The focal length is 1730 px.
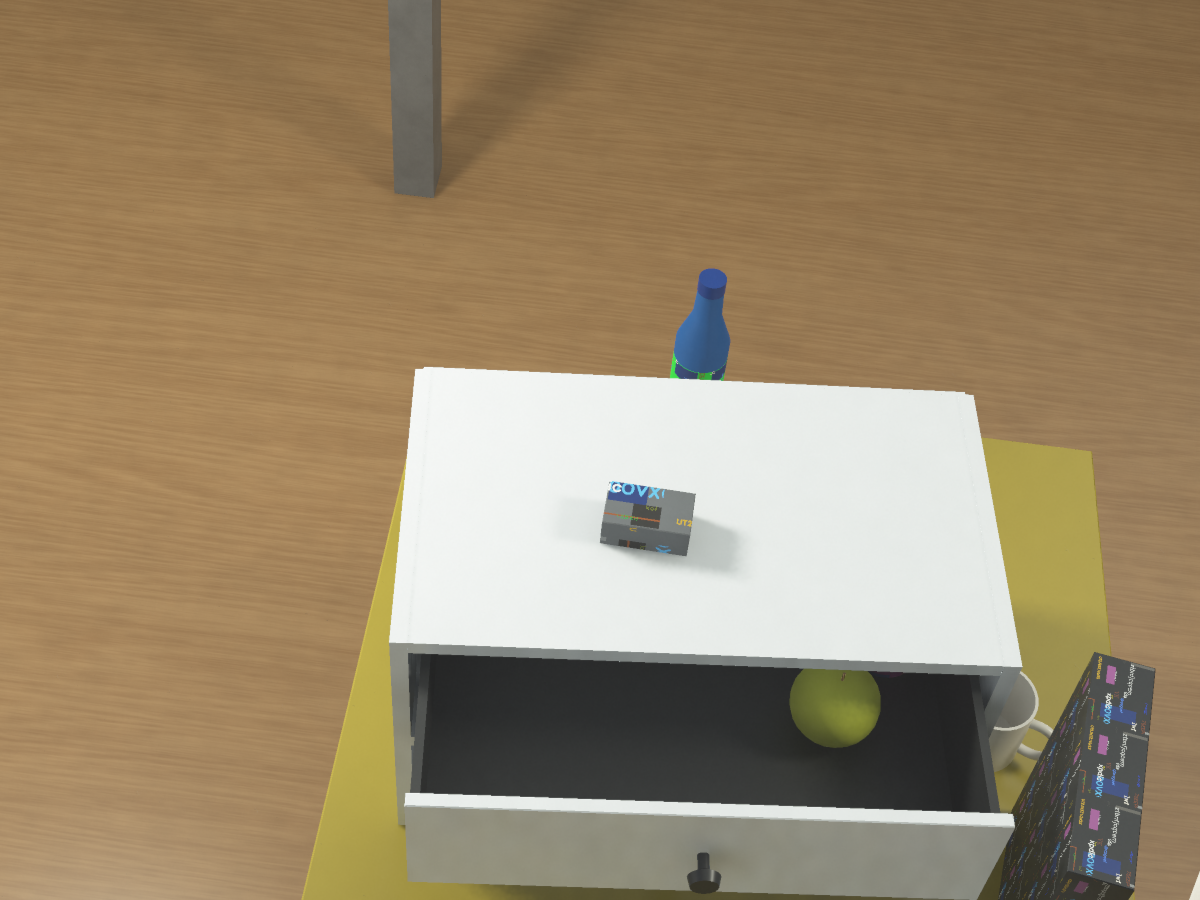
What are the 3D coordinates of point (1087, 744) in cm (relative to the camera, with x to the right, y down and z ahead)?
(40.2, 24.3, 142.5)

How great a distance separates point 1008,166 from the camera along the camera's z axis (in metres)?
3.301

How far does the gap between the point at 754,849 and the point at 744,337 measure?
1.661 meters

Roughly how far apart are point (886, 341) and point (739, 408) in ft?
4.717

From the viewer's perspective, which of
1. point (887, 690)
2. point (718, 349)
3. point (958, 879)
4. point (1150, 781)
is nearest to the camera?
point (958, 879)

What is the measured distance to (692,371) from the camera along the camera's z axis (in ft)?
6.226

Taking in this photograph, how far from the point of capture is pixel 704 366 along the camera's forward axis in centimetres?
188.9

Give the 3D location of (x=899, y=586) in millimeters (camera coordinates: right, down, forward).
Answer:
(257, 117, 1481)

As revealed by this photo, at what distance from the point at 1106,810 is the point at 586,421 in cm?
55.8

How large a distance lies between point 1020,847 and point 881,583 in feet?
1.028

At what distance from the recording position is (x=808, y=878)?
1430mm

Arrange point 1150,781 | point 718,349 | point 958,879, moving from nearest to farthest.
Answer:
1. point 958,879
2. point 718,349
3. point 1150,781

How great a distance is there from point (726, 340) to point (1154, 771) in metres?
1.052

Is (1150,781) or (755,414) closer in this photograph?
(755,414)

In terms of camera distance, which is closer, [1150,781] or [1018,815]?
[1018,815]

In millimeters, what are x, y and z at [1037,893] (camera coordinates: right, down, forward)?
(367, 372, 1450)

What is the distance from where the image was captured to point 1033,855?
1517mm

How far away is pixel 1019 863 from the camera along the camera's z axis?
5.176ft

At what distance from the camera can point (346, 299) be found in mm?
2960

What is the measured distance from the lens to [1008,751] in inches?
67.11

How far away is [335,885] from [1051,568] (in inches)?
33.27

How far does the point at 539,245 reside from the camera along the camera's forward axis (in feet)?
10.094

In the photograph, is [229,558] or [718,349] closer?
[718,349]
